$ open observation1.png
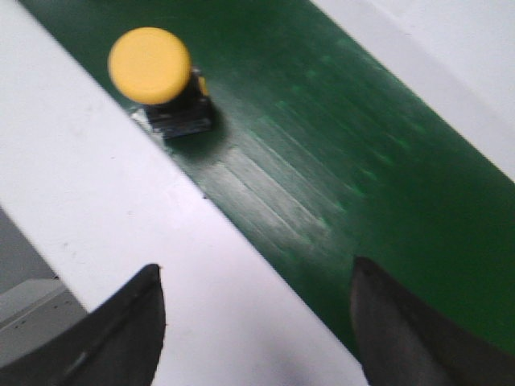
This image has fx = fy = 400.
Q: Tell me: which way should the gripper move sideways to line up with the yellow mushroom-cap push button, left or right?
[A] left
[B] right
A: [A]
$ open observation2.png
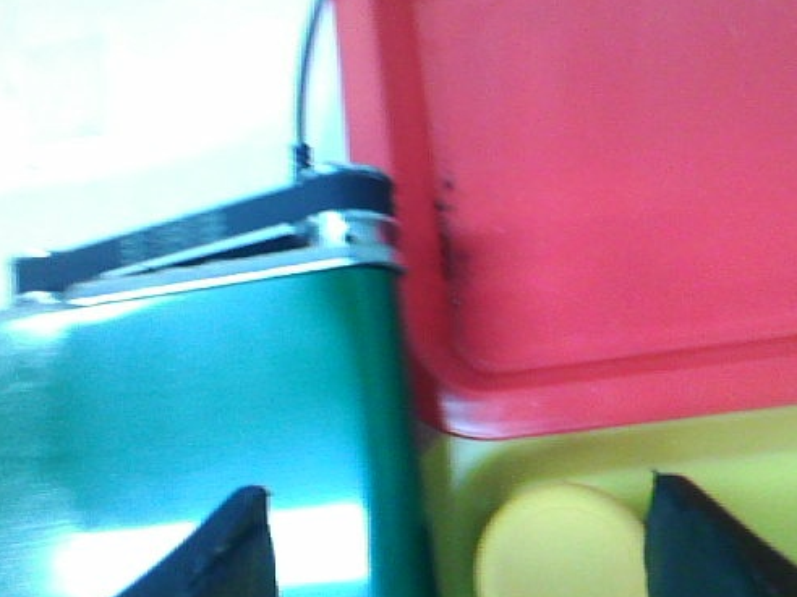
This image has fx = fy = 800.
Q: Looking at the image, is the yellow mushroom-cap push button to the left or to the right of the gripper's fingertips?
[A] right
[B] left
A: [A]
